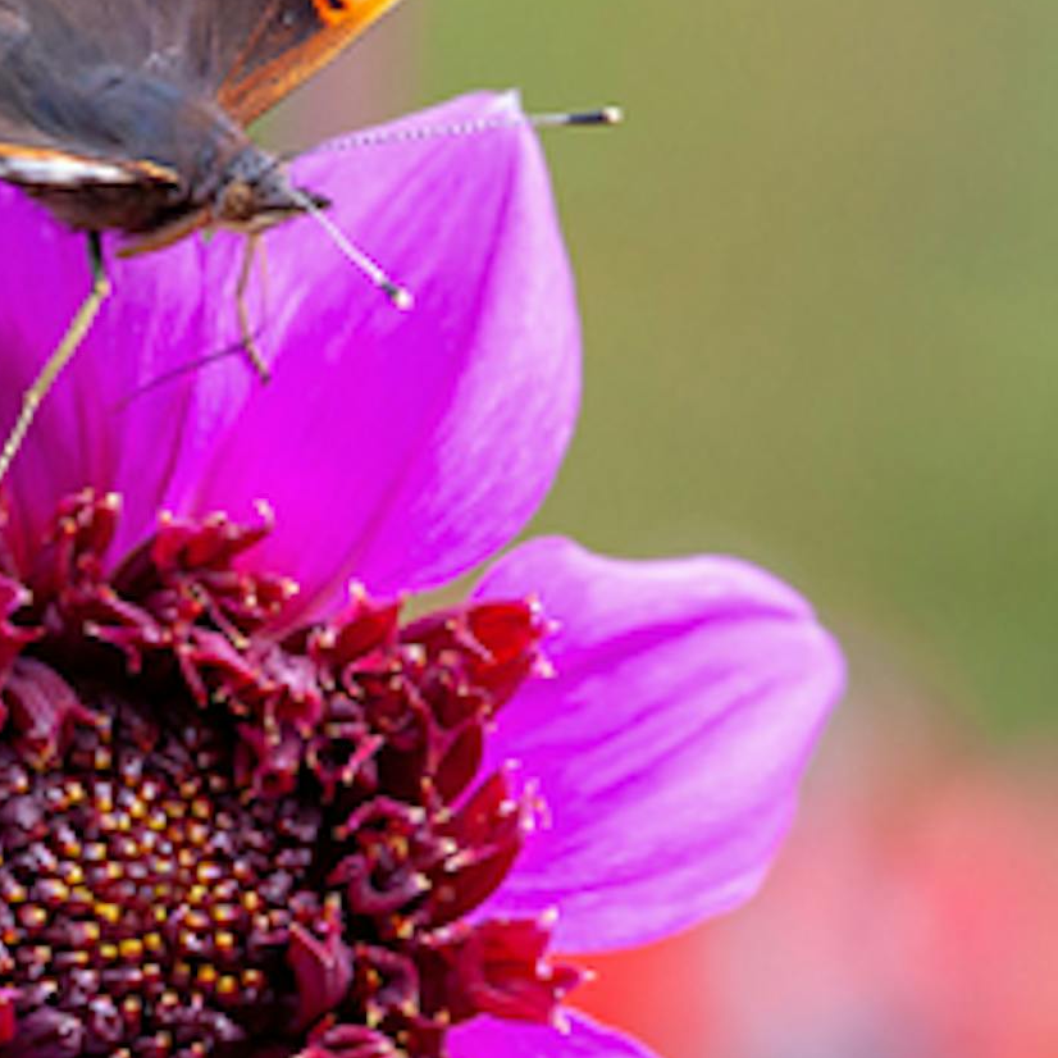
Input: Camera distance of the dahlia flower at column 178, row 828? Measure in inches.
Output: 7.9 in.
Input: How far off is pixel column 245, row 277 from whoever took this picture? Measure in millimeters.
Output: 202 mm.
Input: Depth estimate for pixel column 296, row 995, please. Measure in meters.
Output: 0.198 m.
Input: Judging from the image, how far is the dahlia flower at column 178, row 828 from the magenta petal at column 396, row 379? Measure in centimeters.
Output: 2.2 cm.
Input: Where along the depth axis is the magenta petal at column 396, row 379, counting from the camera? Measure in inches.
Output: 8.0 in.
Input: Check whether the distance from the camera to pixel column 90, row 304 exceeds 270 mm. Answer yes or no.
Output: No.
